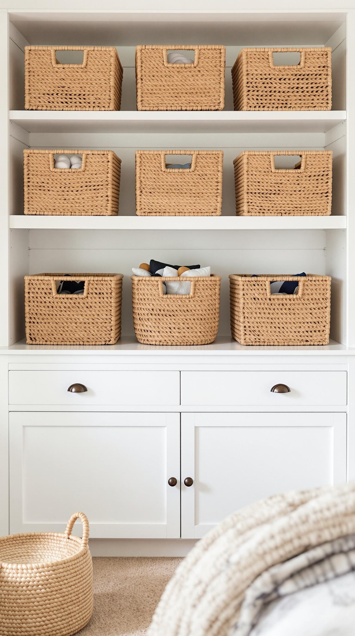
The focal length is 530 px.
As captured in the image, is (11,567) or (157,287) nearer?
(11,567)

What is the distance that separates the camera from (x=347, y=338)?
2.05 meters

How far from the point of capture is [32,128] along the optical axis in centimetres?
224

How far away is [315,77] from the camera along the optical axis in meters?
2.03

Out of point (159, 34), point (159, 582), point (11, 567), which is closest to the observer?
point (11, 567)

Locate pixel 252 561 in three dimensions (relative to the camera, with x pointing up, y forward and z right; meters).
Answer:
(-0.23, 0.50, 0.07)

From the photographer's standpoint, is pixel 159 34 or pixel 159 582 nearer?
pixel 159 582

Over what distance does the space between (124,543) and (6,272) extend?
1143mm

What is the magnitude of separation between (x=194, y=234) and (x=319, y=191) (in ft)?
1.93

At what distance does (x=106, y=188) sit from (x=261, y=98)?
0.69 meters

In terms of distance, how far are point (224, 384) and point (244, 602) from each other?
1484 mm

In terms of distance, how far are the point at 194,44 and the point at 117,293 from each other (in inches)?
45.1

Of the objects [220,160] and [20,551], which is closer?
[20,551]

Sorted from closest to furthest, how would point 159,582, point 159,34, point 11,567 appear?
1. point 11,567
2. point 159,582
3. point 159,34

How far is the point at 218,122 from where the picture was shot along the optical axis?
6.88 feet

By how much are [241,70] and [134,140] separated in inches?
22.0

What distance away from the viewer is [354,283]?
6.75 ft

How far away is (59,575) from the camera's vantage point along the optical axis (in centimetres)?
152

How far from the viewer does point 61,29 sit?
214 cm

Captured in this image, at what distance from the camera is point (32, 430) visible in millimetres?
2004

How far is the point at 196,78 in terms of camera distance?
6.61ft

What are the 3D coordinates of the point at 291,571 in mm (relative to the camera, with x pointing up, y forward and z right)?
(-235, 493, 106)

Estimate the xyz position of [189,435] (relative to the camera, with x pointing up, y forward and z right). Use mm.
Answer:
(-436, 1980, 46)
